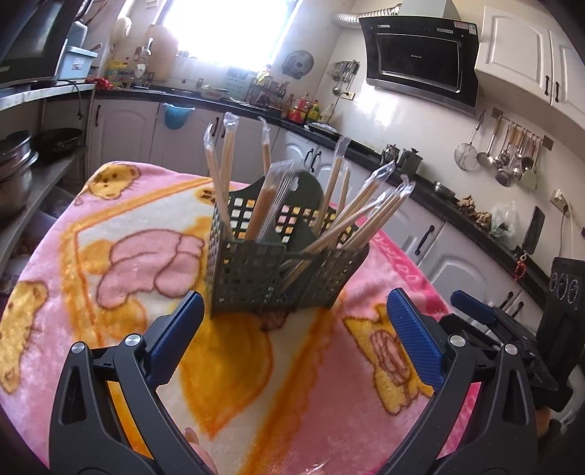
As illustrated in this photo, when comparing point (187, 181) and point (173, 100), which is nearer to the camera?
point (187, 181)

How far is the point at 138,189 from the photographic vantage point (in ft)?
1.273

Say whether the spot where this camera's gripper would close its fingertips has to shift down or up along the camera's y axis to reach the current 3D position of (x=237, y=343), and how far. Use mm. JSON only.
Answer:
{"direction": "down", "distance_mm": 82}

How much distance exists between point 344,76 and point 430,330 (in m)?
2.149

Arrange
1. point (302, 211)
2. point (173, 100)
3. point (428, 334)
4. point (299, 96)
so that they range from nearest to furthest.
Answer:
point (428, 334), point (302, 211), point (173, 100), point (299, 96)

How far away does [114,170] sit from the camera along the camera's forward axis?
388 millimetres

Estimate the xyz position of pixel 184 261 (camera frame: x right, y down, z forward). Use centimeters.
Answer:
(-14.8, 4.0, 28.4)

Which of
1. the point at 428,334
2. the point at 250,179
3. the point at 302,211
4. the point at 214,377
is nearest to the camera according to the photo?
the point at 428,334

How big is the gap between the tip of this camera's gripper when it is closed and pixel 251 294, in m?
0.121

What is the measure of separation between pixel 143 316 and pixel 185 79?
6.043ft

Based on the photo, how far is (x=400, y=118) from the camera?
128.3 cm

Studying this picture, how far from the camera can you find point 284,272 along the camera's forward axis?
0.801ft

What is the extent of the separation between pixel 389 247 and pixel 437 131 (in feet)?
3.445

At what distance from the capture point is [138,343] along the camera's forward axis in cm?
6.1

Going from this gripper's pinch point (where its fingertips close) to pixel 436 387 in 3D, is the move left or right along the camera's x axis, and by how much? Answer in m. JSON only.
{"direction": "right", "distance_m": 0.052}

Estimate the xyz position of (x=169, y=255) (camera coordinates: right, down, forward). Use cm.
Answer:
(-17.1, 3.1, 28.1)

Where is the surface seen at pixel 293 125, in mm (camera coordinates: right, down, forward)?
(10, -674, 1302)

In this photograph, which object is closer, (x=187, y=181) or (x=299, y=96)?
(x=187, y=181)

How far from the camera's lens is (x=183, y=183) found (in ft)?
1.586

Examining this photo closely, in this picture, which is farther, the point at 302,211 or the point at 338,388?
the point at 302,211

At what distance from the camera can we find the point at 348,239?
0.965ft

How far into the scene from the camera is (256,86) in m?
1.582

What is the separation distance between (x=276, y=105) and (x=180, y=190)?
1620 millimetres

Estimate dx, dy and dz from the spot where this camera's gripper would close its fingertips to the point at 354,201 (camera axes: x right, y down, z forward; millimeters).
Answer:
(60, -65, 79)

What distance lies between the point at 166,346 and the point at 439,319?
19.00 inches

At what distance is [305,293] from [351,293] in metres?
0.110

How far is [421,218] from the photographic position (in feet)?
2.416
